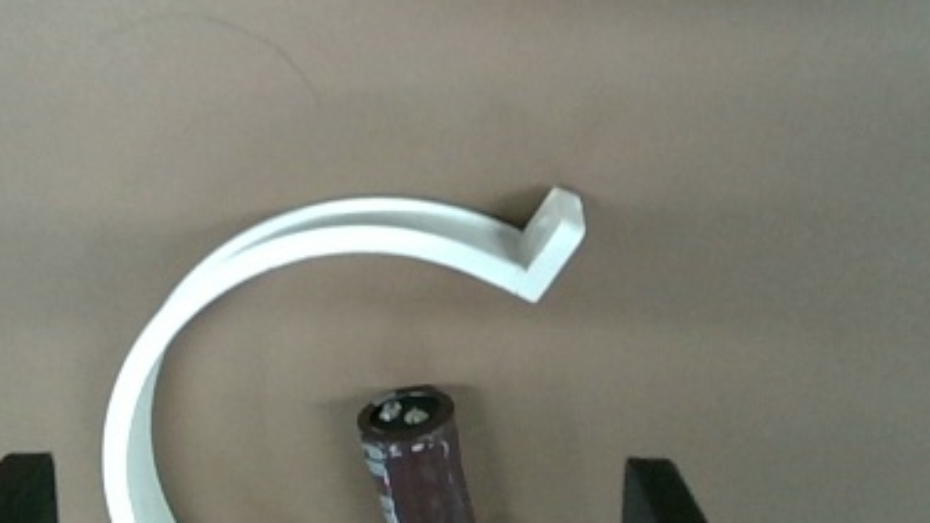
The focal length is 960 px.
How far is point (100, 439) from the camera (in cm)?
30.5
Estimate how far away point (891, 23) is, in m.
0.263
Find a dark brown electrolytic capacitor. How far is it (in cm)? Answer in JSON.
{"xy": [410, 422], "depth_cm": 27.8}
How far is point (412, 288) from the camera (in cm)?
28.8
